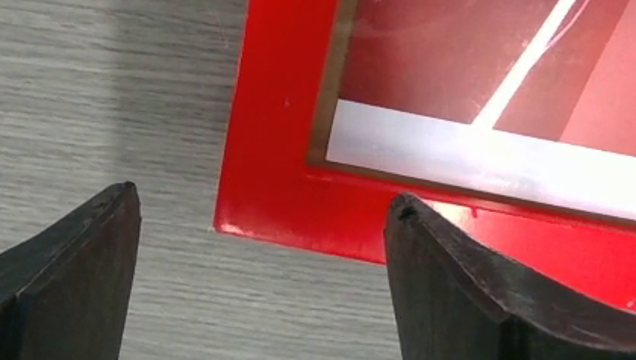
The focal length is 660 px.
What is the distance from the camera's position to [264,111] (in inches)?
6.07

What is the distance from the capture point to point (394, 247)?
0.453 feet

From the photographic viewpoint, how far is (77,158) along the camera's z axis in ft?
0.580

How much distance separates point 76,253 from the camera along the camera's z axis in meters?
0.104

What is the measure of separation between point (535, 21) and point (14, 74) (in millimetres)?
134

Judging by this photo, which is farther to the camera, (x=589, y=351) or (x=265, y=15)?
(x=265, y=15)

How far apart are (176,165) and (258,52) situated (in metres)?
0.046

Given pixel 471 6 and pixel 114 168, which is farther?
pixel 114 168

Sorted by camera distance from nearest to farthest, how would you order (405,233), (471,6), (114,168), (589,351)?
(589,351), (405,233), (471,6), (114,168)

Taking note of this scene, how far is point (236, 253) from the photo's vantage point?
188mm

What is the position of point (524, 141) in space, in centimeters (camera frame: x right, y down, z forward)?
(5.1, -1.0, 16.7)

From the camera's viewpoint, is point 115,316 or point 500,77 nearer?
point 115,316

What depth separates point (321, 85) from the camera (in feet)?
0.517

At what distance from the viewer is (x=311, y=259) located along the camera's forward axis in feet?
0.622

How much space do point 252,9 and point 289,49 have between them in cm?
1.2

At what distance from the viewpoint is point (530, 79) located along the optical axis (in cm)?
16.2

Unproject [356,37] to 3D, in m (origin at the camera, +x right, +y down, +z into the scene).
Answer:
(0.009, -0.035, 0.157)

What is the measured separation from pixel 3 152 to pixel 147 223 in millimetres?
44

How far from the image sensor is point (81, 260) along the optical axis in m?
0.105

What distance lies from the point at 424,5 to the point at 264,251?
8.1cm

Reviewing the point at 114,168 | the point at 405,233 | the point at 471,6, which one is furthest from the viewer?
the point at 114,168

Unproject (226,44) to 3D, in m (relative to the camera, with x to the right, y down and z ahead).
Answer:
(-0.024, -0.035, 0.166)

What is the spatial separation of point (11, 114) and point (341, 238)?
0.095 m
